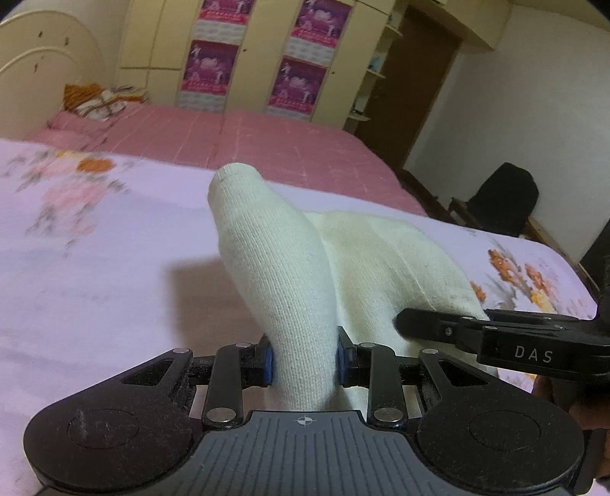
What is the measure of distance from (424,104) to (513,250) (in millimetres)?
2787

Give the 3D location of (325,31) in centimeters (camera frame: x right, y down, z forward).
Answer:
(16.8, -190.2, 169.3)

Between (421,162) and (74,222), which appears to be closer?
(74,222)

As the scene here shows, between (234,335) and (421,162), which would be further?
(421,162)

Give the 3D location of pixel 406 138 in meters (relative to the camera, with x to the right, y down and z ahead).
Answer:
(1.231, -1.502, 2.956)

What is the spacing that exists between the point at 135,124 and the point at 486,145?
308.6 centimetres

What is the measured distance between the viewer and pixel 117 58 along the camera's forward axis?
1.348 meters

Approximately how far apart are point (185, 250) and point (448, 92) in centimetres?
362.3

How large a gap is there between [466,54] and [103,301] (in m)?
3.899

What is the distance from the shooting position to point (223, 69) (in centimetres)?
178.8

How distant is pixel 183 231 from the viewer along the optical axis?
30.4 cm

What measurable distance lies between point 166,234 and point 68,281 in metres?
0.125

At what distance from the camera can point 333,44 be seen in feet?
5.880

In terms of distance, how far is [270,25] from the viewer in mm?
1588

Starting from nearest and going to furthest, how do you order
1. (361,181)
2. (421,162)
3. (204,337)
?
(204,337) → (361,181) → (421,162)

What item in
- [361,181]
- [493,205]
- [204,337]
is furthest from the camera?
[493,205]

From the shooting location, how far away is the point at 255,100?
2.054 metres

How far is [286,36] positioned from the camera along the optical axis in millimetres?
1686

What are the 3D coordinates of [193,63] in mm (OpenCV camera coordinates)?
(-891, -1599, 1673)

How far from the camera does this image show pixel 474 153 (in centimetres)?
244.0

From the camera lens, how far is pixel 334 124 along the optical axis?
236.1cm

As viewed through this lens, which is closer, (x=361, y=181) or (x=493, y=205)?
(x=361, y=181)

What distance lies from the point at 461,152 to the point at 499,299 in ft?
9.368
